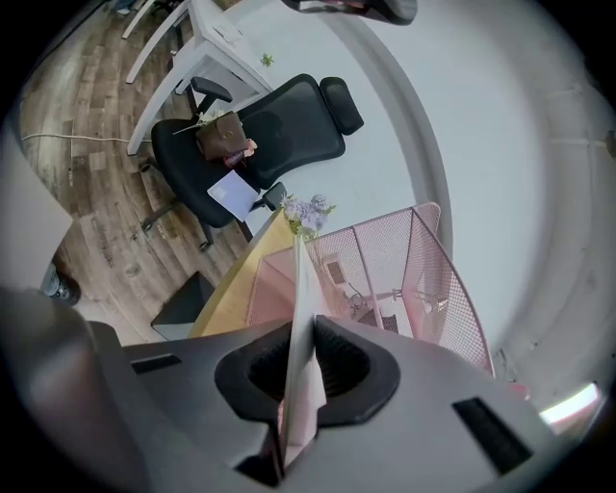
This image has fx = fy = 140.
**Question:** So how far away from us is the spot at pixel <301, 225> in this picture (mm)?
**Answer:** 365 mm

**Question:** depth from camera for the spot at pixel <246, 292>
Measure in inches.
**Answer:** 7.7 in

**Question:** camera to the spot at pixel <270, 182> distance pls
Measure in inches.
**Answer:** 33.4 in

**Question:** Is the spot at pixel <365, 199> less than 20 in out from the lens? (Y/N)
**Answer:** N

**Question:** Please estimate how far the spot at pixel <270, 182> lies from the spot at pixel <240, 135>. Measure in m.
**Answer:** 0.372 m

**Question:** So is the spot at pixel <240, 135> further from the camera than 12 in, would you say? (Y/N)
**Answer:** Y

